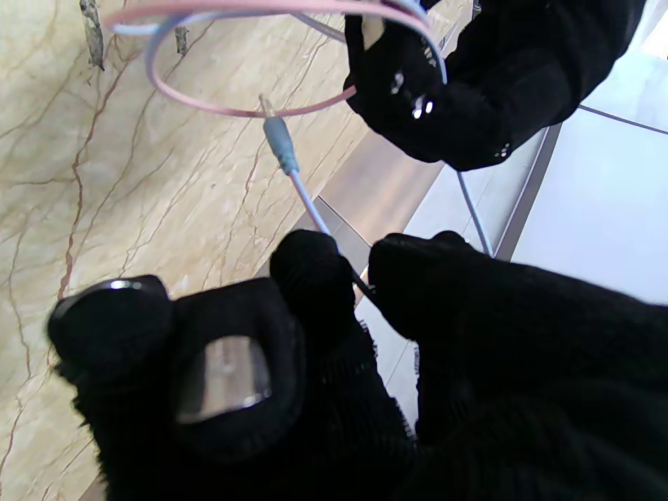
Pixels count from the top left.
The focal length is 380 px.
I'd like the distance from the camera to the surface at (120,153). (Unit: millimeters) A rough figure will do. Number only. -> 241
which is deeper the surface at (31,417) or the surface at (577,49) -> surface at (31,417)
How far away from the viewer does the surface at (522,94) sit (millimeters)? A rough figure will do. Number only. -> 110
Is the surface at (233,68) at less than 100 millimetres from the camera? (Y/N) -> N.
What is the depth value of the surface at (1,358) (millimeters)? A rough figure will do. Number only. -> 236
How far into the scene is the surface at (437,128), counting from the camera (millimeters)? A rough figure will do. Number only. -> 104
